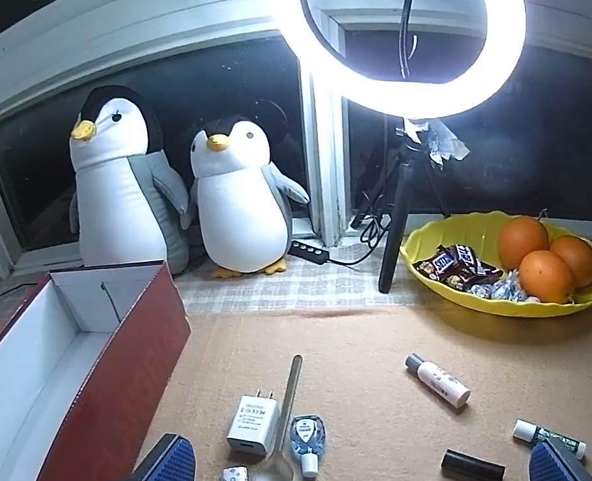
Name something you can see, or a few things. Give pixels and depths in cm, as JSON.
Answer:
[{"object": "spoon", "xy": [284, 431], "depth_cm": 32.0}, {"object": "red box", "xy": [120, 383], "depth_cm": 30.7}, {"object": "white charger", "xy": [253, 422], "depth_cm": 31.3}, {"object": "black tube", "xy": [473, 469], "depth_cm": 25.0}]

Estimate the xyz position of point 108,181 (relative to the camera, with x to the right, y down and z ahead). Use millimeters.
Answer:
(-253, -89, 493)

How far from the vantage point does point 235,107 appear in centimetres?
56.5

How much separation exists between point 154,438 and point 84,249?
13.19 inches

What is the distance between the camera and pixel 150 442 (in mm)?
326

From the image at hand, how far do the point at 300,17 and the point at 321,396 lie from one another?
39.7cm

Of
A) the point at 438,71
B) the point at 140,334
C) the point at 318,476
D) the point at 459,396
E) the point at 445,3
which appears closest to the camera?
the point at 318,476

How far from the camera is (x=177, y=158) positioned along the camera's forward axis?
1.990ft

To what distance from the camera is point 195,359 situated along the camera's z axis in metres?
0.422

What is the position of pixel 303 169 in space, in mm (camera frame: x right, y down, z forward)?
(9, -106, 594)

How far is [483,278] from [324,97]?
30.5 centimetres

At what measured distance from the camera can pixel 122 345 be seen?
0.321 m

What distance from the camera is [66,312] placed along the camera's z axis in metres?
0.466

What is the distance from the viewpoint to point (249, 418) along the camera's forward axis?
0.318m

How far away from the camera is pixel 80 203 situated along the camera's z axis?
52.3cm

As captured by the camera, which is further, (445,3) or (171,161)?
(171,161)

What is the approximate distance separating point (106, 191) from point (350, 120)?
1.126 ft

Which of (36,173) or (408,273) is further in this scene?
(36,173)
